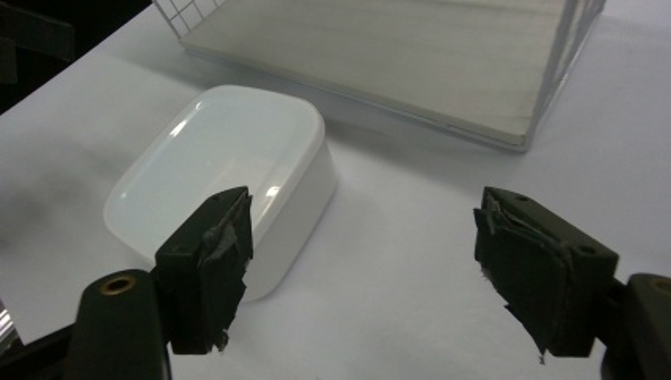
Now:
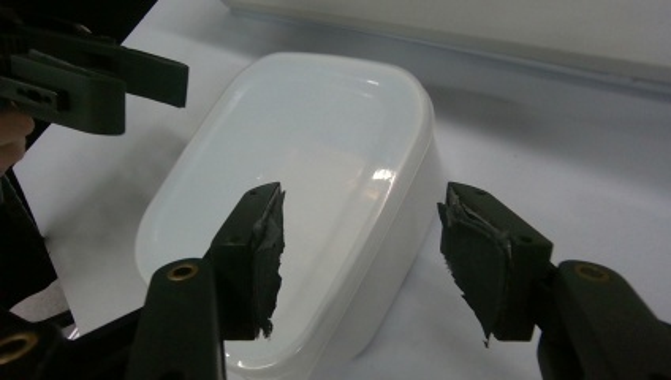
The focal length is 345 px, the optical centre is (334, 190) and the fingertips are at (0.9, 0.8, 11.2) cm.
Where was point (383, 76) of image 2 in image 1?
[294, 106]
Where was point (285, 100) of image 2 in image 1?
[228, 116]
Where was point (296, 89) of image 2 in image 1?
[236, 109]
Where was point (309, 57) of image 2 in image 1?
[246, 89]
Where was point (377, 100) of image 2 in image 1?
[289, 120]
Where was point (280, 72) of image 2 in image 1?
[224, 99]
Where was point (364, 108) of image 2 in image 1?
[281, 124]
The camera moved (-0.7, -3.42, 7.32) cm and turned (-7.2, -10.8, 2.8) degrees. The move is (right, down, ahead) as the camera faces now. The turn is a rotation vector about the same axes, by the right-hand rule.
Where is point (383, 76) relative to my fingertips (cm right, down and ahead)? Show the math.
Match in image 1: (294, 106)
Lens distortion: small
Without the rotation = (294, 106) rotated by (7.2, 10.8, -2.8) degrees = (354, 59)
Shift in x = 354 - 383 = -29 px
Pixels from centre = 354 - 334 = 20 px
Depth = (focal length * move right - pixels from centre * move ahead) / shift = (345 * (-0.7) - 20 * 7.32) / (-29) = (-241.5 - 146.4) / (-29) = -387.9 / (-29) = 13.4 cm
Right of the camera = (x - centre x) * depth / focal length = (383 - 334) * 13.4 / 345 = 1.9 cm
Down from the camera = (y - centre y) * depth / focal length = (76 - 190) * 13.4 / 345 = -4.4 cm
Offset = (right, down, depth) - fingertips = (1.9, -4.4, 13.4) - (0.9, 0.8, 11.2) = (1.0, -5.2, 2.2) cm
If I closed now, would that point be between the fingertips? no
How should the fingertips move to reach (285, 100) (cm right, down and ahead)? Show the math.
Match in image 1: (228, 116)
Lens distortion: small
Without the rotation = (228, 116) rotated by (7.2, 10.8, -2.8) degrees = (289, 77)
Shift in y = 77 - 100 = -23 px
Pixels from centre = 77 - 190 = -113 px
Depth = (focal length * move down - pixels from centre * move ahead) / shift = (345 * (-3.42) - (-113) * 7.32) / (-23) = (-1179.9 - (-827.16)) / (-23) = -352.74 / (-23) = 15.3 cm
Right of the camera = (x - centre x) * depth / focal length = (285 - 334) * 15.3 / 345 = -2.2 cm
Down from the camera = (y - centre y) * depth / focal length = (100 - 190) * 15.3 / 345 = -4.0 cm
Offset = (right, down, depth) - fingertips = (-2.2, -4.0, 15.3) - (0.9, 0.8, 11.2) = (-3.1, -4.8, 4.1) cm
If I closed now, would that point be between the fingertips? no
